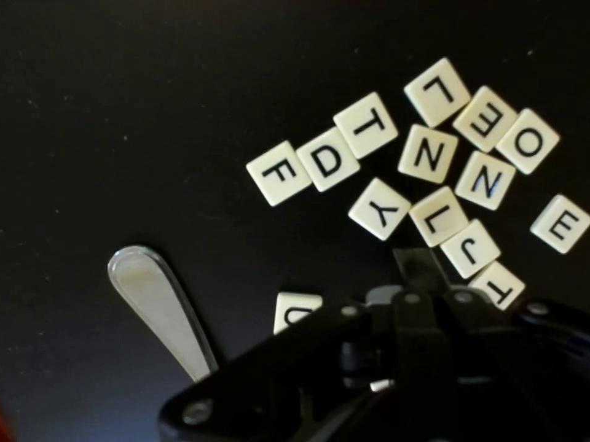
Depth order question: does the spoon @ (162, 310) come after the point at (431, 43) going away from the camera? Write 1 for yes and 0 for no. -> 1
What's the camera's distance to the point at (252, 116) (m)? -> 0.170 m or so.
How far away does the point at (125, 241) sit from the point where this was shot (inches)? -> It's roughly 7.2 in from the lens.
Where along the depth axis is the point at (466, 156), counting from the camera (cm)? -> Maybe 17.2 cm.
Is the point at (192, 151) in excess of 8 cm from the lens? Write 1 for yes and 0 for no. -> 1
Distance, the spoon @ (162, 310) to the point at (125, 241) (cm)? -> 3.2 cm or so.
